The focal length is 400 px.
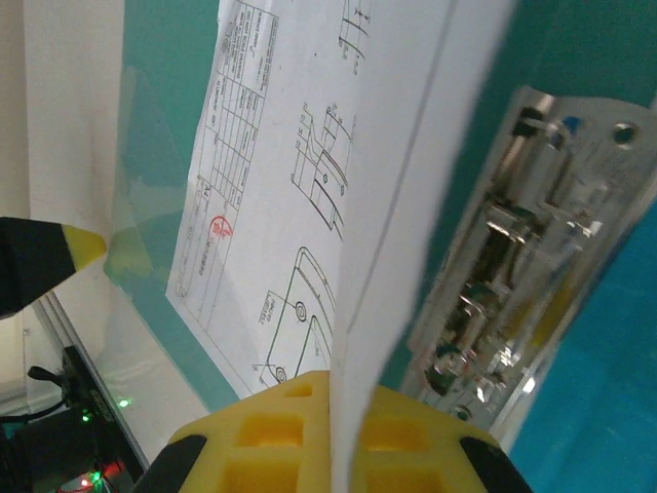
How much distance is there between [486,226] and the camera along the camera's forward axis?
0.110 meters

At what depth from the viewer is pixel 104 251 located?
0.312 metres

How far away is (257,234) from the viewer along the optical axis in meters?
0.184

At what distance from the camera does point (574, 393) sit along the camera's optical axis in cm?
10.1

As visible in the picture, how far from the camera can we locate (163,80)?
225 mm

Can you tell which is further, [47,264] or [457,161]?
[47,264]

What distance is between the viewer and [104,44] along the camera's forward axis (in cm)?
27.7

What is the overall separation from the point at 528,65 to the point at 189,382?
0.783 feet

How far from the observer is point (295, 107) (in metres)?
0.158

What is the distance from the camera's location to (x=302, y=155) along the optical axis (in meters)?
0.159

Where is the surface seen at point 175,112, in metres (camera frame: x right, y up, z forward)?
(-0.083, 0.074, 0.221)

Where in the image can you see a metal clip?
(513, 258)

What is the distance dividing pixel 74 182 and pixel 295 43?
0.980 ft

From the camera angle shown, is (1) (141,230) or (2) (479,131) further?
(1) (141,230)

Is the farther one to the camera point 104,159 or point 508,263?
point 104,159

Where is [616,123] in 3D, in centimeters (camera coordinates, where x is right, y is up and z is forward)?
(6.4, 2.7, 8.8)

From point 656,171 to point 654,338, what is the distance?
1.44 inches

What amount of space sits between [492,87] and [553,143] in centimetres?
2.2
